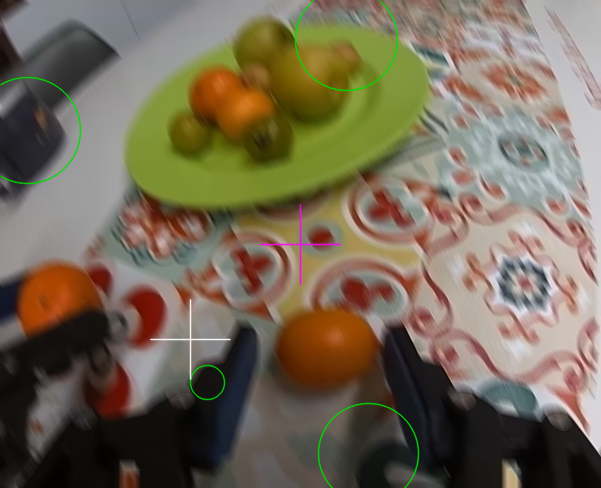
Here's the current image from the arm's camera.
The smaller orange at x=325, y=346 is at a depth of 4.3in.
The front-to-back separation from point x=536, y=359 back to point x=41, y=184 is 6.3in.
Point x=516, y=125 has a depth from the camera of 7.2in.
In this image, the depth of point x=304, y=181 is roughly 6.2in.
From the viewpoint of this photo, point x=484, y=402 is 2.7in away.
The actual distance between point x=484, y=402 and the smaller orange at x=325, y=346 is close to 2.2in.
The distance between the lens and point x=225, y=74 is 8.0in.
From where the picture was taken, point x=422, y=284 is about 5.5in away.
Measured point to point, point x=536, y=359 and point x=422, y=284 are 2.4in apart.
